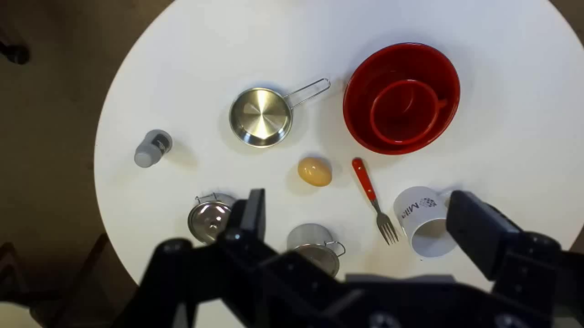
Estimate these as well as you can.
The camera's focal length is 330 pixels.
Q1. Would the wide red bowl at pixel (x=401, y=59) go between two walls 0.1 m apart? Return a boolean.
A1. false

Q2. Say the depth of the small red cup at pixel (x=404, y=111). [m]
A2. roughly 0.529 m

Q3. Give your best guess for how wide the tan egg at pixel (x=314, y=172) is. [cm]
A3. roughly 6.1 cm

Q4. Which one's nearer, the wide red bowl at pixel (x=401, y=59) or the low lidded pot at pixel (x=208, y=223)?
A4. the wide red bowl

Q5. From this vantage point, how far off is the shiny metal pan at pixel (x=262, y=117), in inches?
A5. roughly 21.8 in

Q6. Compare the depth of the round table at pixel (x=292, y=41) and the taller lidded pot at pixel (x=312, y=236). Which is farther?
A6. the taller lidded pot

